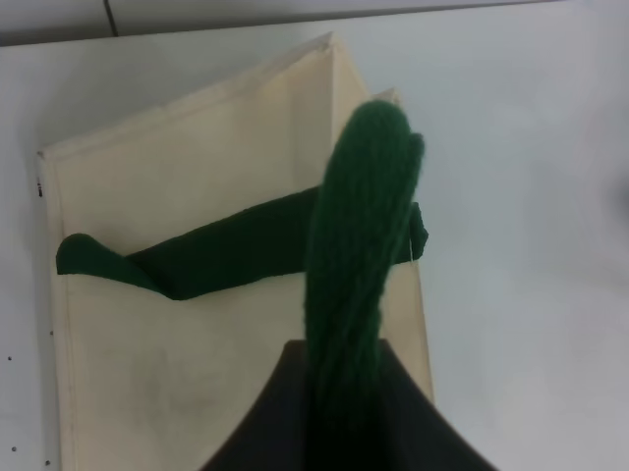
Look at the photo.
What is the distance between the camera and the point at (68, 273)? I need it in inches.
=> Approx. 16.3 inches.
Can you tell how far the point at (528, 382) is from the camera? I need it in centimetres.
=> Approx. 44.5 centimetres.
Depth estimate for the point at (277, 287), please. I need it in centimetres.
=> Approx. 42.4 centimetres.
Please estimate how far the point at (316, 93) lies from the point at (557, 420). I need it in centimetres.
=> Approx. 29.6 centimetres.
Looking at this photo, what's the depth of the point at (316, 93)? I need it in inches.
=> Approx. 16.8 inches.
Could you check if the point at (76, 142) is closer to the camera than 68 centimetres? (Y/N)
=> Y.
